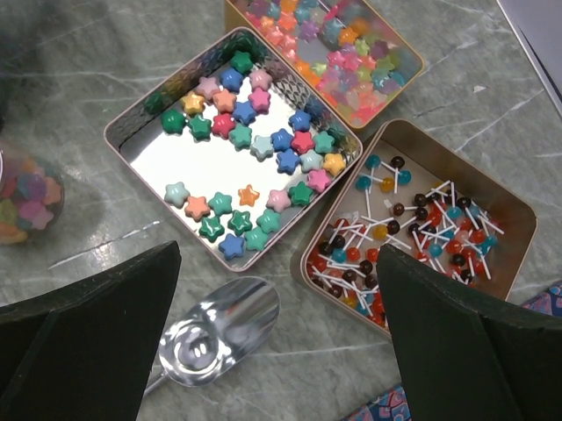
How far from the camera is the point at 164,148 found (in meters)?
0.341

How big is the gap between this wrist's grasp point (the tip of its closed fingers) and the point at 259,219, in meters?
0.186

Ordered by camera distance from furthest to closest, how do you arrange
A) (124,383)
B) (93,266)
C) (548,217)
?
(548,217)
(93,266)
(124,383)

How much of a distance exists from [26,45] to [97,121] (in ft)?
0.340

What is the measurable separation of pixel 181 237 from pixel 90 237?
0.083 metres

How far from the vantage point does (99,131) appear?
1.104 feet

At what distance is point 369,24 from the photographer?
37.7cm

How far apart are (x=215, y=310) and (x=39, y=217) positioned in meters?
0.168

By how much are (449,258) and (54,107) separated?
1.404 ft

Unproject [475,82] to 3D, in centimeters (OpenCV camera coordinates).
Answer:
(23.1, -15.5, 42.1)

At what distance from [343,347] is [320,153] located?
0.648ft

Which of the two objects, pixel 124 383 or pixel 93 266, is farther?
pixel 93 266

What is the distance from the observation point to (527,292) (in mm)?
385

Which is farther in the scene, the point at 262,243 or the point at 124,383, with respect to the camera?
the point at 262,243

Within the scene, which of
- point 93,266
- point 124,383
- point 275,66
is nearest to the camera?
point 124,383

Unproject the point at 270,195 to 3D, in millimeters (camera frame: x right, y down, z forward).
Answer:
(-17, -13, 341)

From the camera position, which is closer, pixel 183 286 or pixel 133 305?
pixel 133 305

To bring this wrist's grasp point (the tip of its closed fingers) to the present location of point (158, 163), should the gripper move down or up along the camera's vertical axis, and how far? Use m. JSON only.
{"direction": "up", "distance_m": 0.063}

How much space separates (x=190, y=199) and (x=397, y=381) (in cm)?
27.3

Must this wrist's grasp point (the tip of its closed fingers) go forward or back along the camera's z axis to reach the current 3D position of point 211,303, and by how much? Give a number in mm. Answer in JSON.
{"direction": "forward", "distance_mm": 146}

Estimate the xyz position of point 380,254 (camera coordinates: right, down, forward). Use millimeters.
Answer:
(39, 19, 144)

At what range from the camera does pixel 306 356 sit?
333mm

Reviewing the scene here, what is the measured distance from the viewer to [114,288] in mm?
96

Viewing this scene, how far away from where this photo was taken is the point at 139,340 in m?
0.112

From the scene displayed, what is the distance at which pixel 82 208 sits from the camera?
0.322m

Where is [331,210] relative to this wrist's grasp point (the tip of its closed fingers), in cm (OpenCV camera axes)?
(4.4, -1.7, 15.7)

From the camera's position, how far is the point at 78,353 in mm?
80
